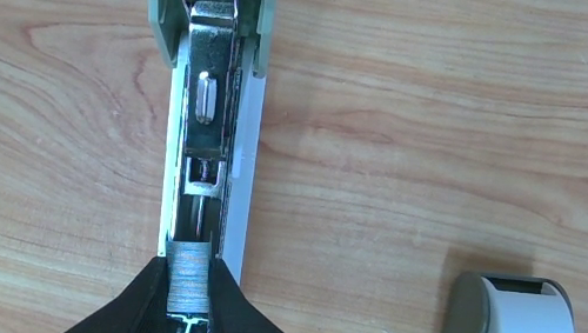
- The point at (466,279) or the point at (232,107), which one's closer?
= point at (232,107)
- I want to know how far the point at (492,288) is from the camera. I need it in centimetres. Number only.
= 16.6
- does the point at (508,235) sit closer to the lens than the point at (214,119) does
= nope
